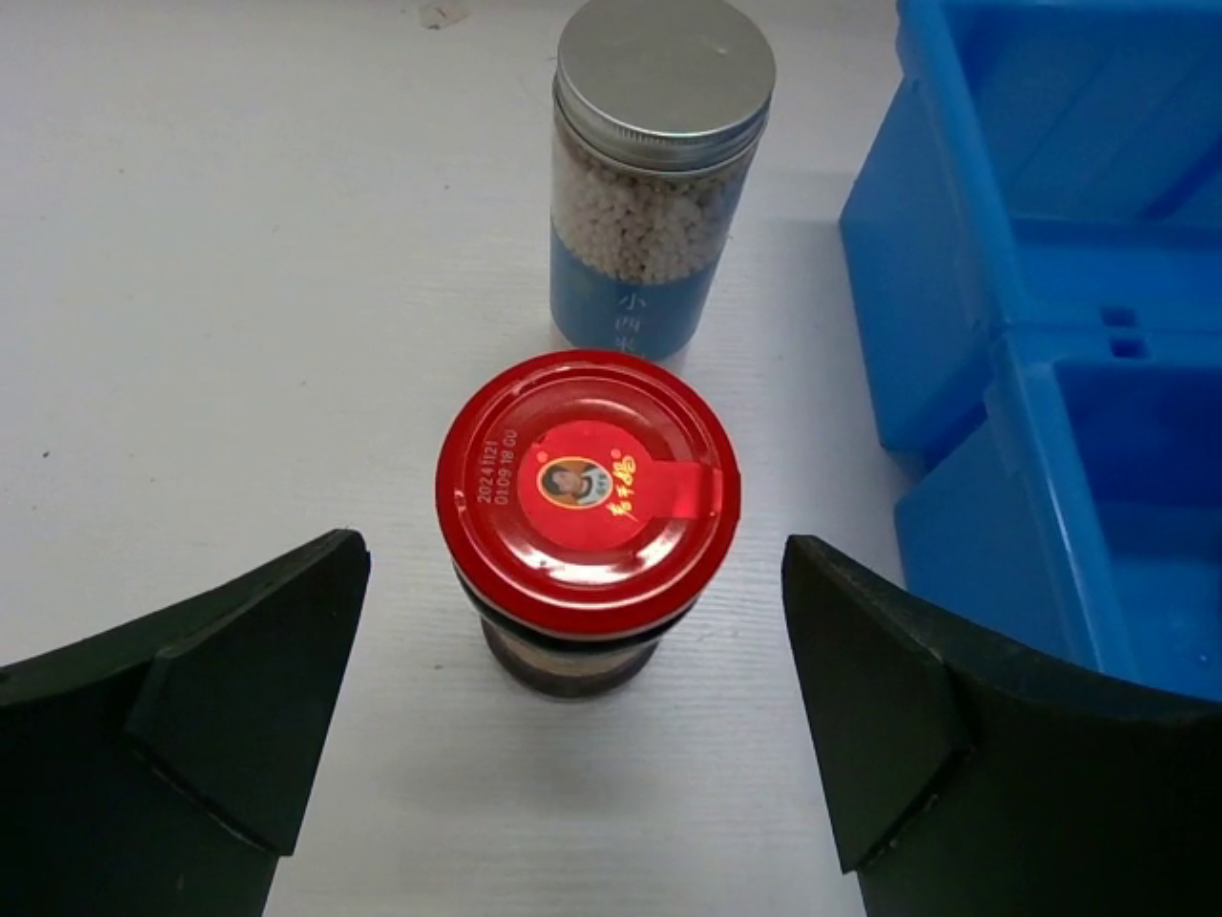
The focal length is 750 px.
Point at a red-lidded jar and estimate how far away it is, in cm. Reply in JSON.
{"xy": [592, 488], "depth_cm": 16.0}
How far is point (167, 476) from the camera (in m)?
0.296
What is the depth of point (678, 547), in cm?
15.6
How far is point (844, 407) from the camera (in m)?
0.327
